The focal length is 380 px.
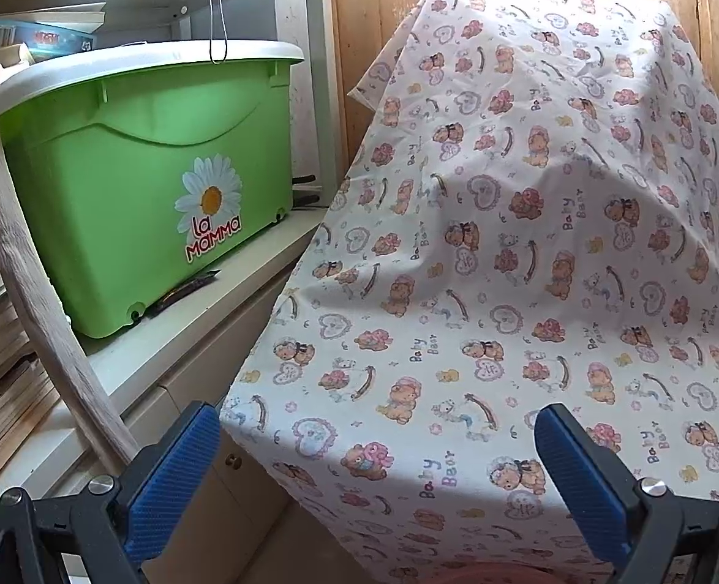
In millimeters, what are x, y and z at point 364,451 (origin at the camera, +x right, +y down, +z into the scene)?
(2, 105, 232)

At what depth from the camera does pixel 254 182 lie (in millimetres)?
480

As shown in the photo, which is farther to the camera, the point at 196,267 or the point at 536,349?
the point at 196,267

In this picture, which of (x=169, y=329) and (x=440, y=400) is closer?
(x=440, y=400)

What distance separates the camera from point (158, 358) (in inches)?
12.39

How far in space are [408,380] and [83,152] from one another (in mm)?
338

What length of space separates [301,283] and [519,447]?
284 millimetres

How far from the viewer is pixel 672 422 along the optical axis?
8.02 inches

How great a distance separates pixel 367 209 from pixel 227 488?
40.1cm

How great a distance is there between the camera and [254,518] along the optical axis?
0.49m

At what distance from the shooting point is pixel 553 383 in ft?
0.88

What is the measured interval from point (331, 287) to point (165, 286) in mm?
186

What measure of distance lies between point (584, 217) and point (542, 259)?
59 millimetres

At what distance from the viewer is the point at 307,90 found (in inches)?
22.49

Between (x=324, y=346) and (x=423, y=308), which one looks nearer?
(x=324, y=346)

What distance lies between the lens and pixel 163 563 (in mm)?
310

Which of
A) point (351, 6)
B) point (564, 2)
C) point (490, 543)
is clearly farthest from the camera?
point (351, 6)

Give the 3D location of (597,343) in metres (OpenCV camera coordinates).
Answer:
(0.221, 0.048, 0.298)

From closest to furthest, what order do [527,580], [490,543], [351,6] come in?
1. [490,543]
2. [527,580]
3. [351,6]

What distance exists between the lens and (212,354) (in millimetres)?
388

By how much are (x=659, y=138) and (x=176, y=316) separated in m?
0.57

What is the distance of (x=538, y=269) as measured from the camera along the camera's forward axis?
333mm

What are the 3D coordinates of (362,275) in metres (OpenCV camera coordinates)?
(0.003, -0.016, 0.371)
